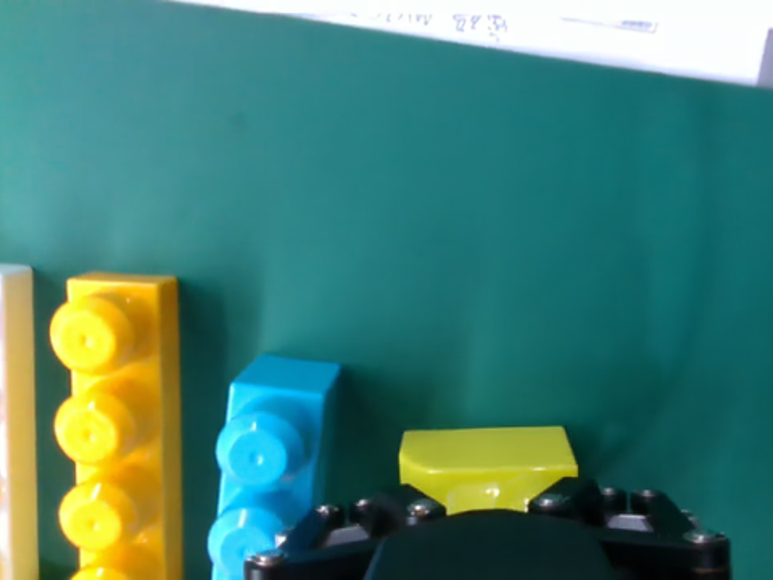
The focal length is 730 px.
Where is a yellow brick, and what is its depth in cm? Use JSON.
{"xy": [479, 468], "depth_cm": 21.6}
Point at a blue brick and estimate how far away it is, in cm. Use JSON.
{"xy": [271, 443], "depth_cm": 22.7}
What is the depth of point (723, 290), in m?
0.285
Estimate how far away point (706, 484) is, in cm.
30.2
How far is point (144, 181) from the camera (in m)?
0.266
